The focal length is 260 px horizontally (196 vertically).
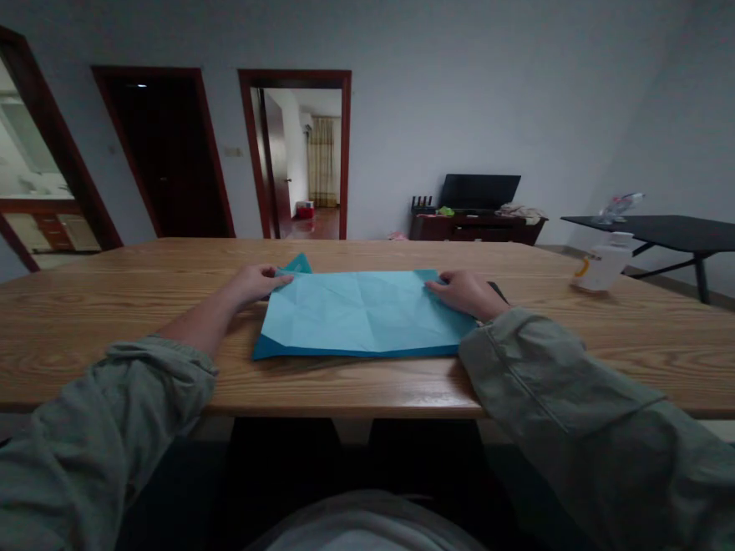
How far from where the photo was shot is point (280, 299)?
0.39m

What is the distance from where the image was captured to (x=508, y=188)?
7.893 feet

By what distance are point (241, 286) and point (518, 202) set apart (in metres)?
2.72

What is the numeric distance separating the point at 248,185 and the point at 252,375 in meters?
2.53

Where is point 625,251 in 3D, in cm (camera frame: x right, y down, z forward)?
(47.8, -6.1, 53.6)

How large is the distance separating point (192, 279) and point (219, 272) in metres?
0.06

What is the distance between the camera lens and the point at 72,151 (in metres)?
1.54

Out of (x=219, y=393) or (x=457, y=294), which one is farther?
(x=457, y=294)

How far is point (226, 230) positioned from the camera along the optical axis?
8.152 feet

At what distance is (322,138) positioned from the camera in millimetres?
4814

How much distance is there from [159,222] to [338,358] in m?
3.04

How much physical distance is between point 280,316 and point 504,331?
0.894 ft

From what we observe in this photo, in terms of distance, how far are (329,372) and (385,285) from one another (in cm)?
20.9

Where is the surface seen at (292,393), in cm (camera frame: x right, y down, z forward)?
(-8.1, 16.5, 27.0)

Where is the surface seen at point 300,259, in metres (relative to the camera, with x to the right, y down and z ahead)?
(-0.146, -0.046, 0.550)

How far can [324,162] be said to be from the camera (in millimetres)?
5159

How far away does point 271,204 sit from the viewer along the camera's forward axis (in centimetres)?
260.5

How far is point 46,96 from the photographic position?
4.291 ft

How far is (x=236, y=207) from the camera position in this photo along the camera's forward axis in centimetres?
238.2
